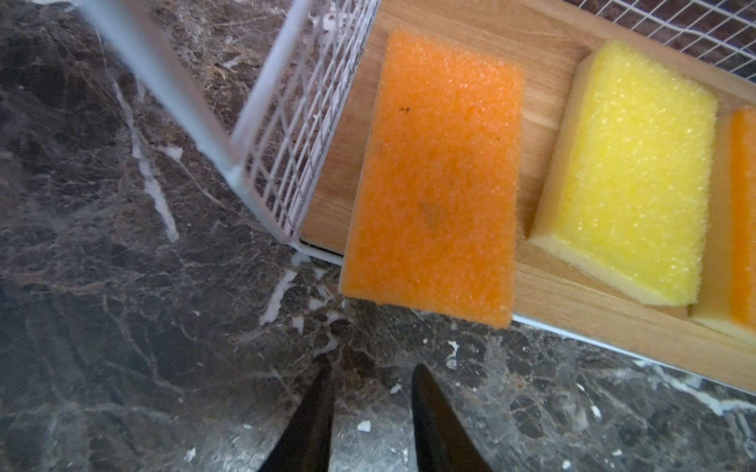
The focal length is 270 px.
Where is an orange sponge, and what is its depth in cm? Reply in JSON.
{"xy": [429, 256], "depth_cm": 10.6}
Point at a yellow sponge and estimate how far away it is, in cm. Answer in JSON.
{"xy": [620, 217], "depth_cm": 12.0}
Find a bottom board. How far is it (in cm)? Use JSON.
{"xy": [541, 35], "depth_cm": 16.4}
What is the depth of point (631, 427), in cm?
13.6
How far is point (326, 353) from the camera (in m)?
0.123
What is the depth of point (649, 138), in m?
0.132
